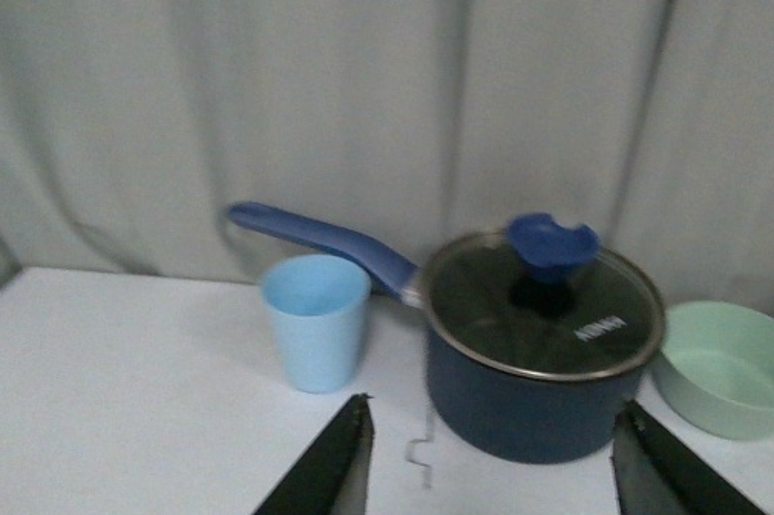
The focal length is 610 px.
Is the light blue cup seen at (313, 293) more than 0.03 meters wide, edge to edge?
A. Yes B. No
A. Yes
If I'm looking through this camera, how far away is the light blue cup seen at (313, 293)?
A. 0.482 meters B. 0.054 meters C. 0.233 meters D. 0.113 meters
A. 0.482 meters
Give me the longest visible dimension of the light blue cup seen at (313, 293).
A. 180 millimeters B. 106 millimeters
B. 106 millimeters
